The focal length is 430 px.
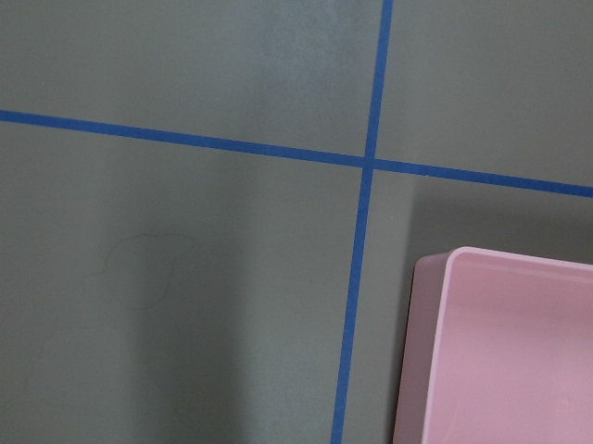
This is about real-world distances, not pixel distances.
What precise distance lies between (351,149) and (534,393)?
0.287 metres

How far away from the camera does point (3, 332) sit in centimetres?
39.0

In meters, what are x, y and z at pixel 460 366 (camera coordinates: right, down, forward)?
(0.152, 0.137, 0.400)

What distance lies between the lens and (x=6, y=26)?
1.320ft

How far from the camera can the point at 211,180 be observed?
40.2 cm

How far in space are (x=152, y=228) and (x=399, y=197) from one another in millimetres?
234

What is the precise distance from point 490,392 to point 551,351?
0.070 m

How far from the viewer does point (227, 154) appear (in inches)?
15.87

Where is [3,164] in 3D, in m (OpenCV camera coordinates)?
(-0.274, -0.053, 0.397)

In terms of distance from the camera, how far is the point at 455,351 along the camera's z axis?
400 mm

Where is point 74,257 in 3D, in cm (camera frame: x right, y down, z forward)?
(-20.6, 3.4, 39.5)

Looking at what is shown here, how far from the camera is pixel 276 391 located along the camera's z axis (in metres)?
0.395

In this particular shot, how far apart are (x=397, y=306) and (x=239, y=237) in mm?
162

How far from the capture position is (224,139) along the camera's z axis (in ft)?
1.324

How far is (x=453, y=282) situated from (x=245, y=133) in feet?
0.789

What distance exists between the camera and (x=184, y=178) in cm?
40.1

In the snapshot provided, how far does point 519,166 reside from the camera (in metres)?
0.411

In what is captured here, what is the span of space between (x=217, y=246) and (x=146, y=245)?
0.065m
